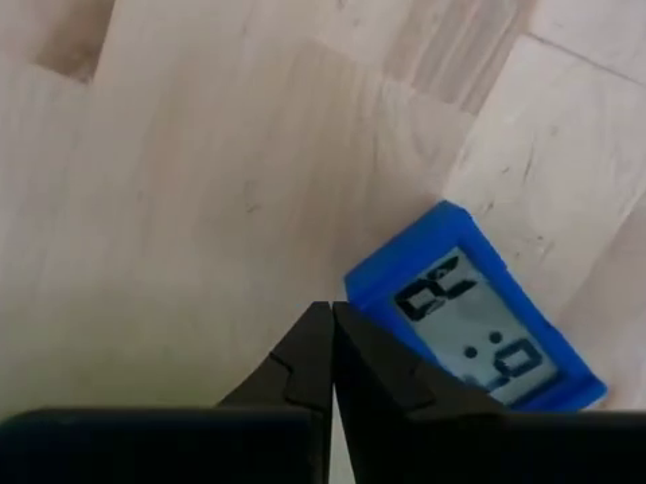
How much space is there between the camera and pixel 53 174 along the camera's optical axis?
0.368 ft

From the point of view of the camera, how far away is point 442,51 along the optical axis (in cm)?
10.6

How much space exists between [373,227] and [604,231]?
2.35 inches

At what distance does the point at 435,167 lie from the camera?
0.113 metres

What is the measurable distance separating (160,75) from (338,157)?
0.049 metres

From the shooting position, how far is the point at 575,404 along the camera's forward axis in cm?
11.8

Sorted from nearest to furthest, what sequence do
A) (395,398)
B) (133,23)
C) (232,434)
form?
(232,434) → (395,398) → (133,23)

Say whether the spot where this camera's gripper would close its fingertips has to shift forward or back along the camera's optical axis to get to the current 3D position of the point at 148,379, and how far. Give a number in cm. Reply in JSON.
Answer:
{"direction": "forward", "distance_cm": 1.9}

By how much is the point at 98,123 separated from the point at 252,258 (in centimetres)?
5.4

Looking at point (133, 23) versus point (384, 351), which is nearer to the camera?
point (384, 351)

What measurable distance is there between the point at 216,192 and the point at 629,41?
0.105 metres

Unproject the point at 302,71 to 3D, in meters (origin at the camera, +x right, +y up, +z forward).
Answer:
(-0.005, 0.042, 0.107)

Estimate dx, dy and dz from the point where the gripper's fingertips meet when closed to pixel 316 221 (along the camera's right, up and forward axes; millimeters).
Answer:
(-3, 24, 7)

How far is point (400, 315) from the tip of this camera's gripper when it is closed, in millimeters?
18

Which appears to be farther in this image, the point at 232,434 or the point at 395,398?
the point at 395,398

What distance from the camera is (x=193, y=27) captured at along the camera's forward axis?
10.4cm

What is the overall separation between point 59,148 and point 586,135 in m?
0.135

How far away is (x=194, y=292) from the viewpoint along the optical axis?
0.398 feet

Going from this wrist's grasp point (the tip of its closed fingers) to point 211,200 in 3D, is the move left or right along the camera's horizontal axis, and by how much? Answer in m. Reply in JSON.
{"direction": "left", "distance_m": 0.031}

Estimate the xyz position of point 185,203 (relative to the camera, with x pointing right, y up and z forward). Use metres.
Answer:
(-0.037, 0.010, 0.115)

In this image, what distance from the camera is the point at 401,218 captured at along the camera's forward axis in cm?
11.7

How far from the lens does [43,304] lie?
0.399 feet

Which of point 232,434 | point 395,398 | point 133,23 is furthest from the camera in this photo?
point 133,23

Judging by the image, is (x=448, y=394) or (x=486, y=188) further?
(x=486, y=188)

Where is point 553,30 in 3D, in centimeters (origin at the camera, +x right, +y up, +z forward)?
(5.4, 4.9, 10.6)

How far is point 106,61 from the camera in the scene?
10.5cm
